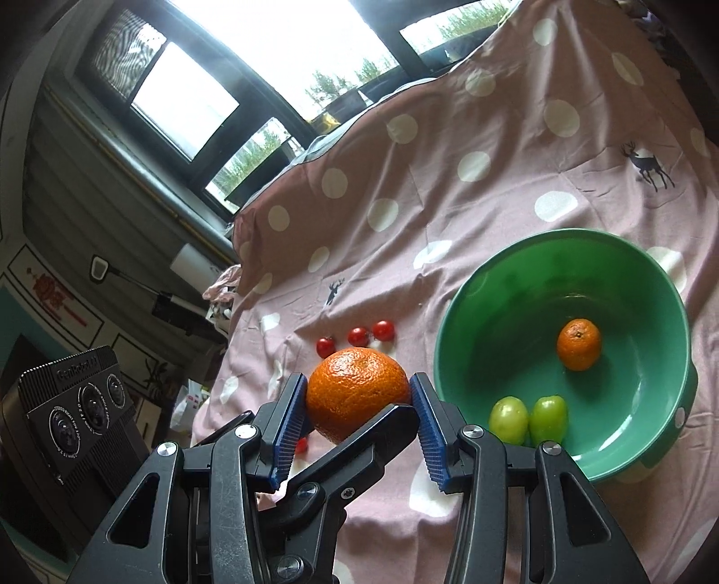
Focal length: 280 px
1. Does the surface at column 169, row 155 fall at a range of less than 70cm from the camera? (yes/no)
No.
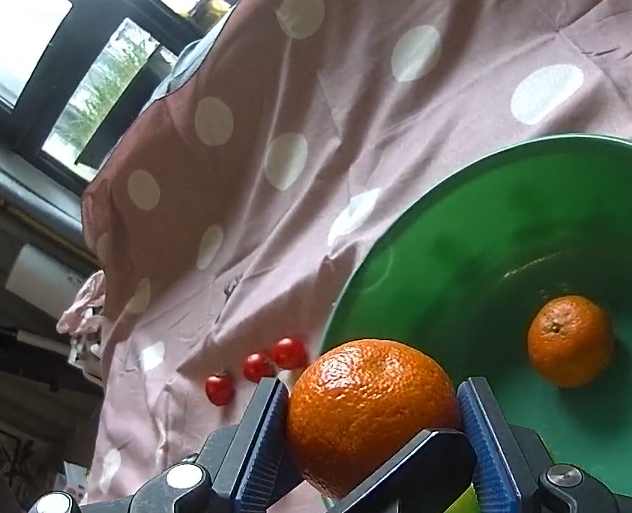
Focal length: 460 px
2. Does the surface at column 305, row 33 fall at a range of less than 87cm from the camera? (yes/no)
Yes.
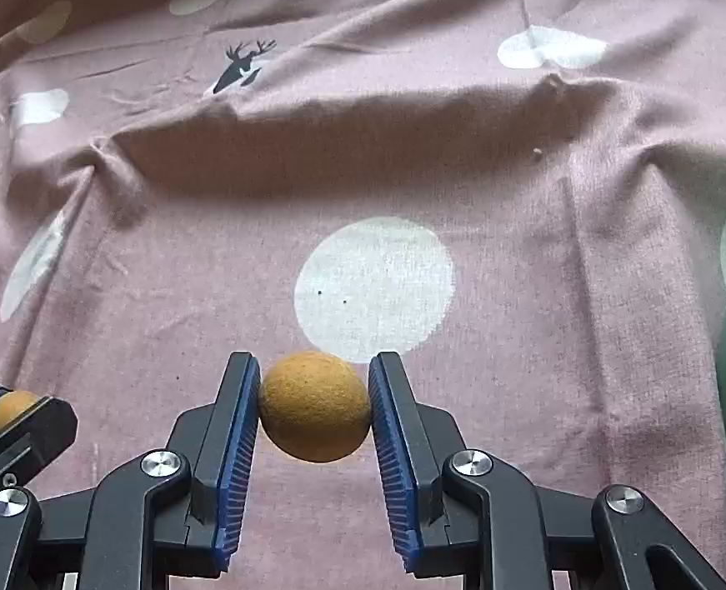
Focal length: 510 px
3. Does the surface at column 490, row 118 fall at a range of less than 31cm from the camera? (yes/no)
Yes.
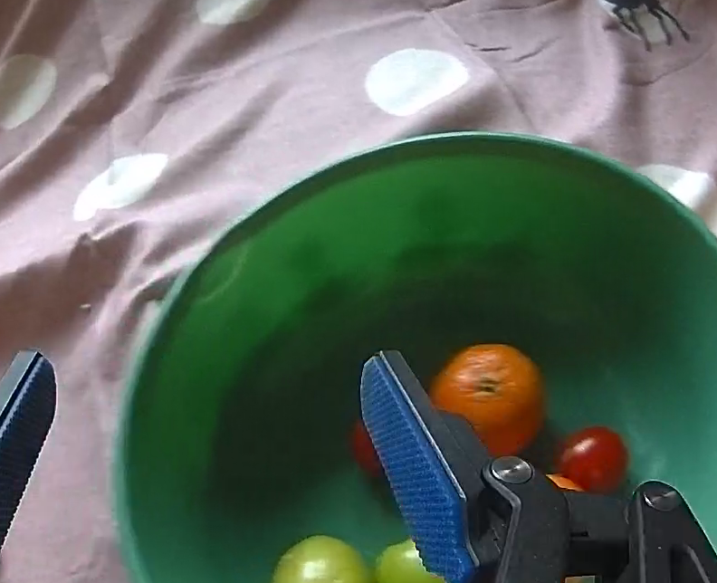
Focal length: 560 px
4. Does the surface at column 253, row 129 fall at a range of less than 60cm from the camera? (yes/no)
Yes.
